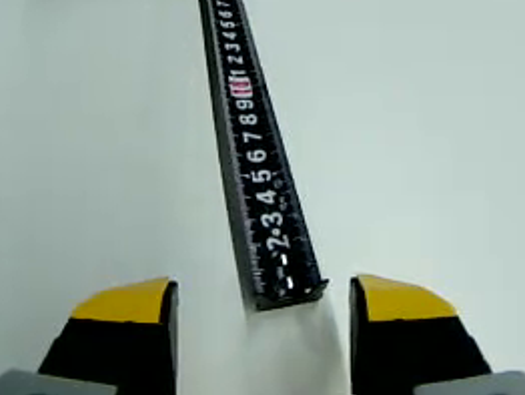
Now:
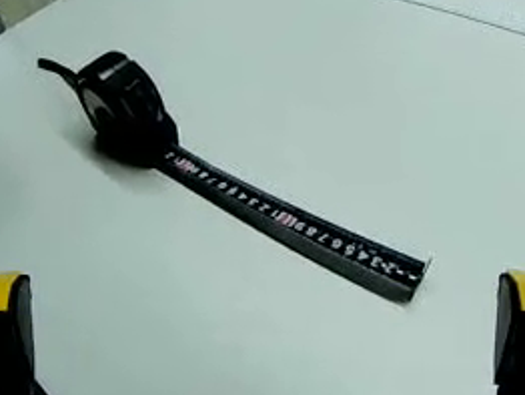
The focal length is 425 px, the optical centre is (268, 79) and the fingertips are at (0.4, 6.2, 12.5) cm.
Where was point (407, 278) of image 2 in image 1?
[288, 282]
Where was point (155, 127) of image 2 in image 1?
out of view
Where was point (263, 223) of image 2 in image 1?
[217, 80]
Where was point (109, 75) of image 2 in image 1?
out of view
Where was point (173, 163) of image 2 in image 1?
out of view
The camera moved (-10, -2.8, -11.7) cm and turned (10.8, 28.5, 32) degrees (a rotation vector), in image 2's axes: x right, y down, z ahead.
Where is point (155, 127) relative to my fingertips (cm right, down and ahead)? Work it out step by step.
In image 1: out of view, so can't triangulate
Depth ≈ 33.6 cm
Right of the camera ≈ -9.2 cm
Down from the camera ≈ 3.9 cm
Offset = (right, down, depth) - fingertips = (-9.2, 3.9, 33.6) - (0.4, 6.2, 12.5) = (-9.6, -2.3, 21.1) cm
Would the fingertips close on that exact spot? no
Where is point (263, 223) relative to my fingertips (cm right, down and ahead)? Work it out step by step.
In image 1: (217, 80)
Lens distortion: small
With the camera's turn undone = (217, 80) rotated by (-10.8, -28.5, -32) degrees = (11, 269)
Parallax in x = 11 - 263 = -252 px
Pixels from centre = 11 - 268 = -257 px
Depth = (focal length × move right - pixels from centre × move ahead) / parallax = (425 × (-10) - (-257) × (-11.7)) / (-252) = (-4250 - 3006.9) / (-252) = -7256.9 / (-252) = 28.8 cm
Right of the camera ≈ -0.4 cm
Down from the camera ≈ 10.2 cm
Offset = (right, down, depth) - fingertips = (-0.4, 10.2, 28.8) - (0.4, 6.2, 12.5) = (-0.8, 4.0, 16.3) cm
Would the fingertips close on that exact spot? no
